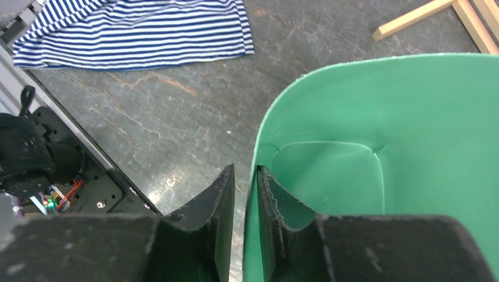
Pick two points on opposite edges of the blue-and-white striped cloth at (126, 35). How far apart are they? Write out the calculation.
Physical span ≈ 36.2 cm
Endpoints: (23, 35), (250, 35)
Span in the image = 250 - 23 = 227 px
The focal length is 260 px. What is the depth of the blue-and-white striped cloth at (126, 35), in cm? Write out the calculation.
Depth = focal length × physical span / span in the image = 260 × 36.2 / 227 = 41.5 cm
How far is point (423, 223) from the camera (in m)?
0.03
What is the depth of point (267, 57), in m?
0.40
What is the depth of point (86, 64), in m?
0.40
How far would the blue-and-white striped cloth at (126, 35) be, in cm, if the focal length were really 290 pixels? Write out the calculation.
Depth = focal length × physical span / span in the image = 290 × 36.2 / 227 = 46.2 cm
